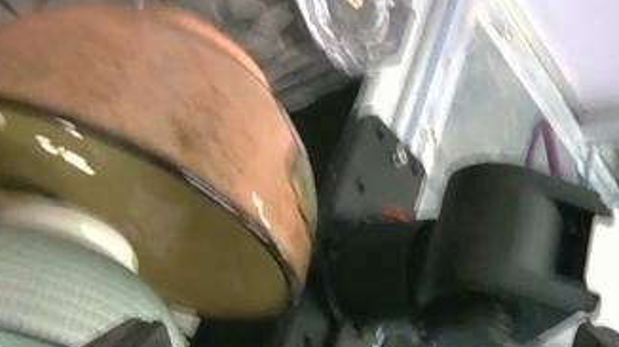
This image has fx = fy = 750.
Query: Which way should the camera pan to push the brown bowl at (130, 114) out of the frame as quickly as possible: left or right?
Result: right
Query: The brown bowl at (130, 114) should sit in the middle of the final image. Trimming is not allowed, only adding canvas: which side, left or right?
Result: left
